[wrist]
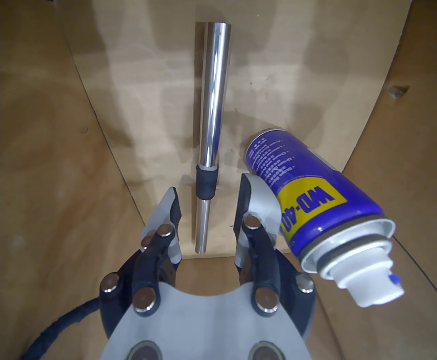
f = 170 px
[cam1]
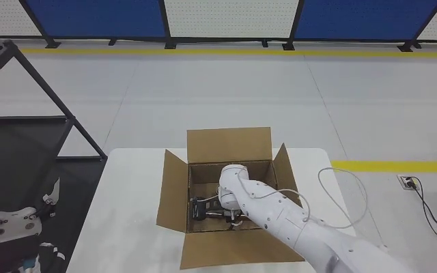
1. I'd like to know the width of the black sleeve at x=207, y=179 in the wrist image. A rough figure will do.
2 centimeters
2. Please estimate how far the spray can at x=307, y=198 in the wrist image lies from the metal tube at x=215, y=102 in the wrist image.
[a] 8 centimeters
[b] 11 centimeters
a
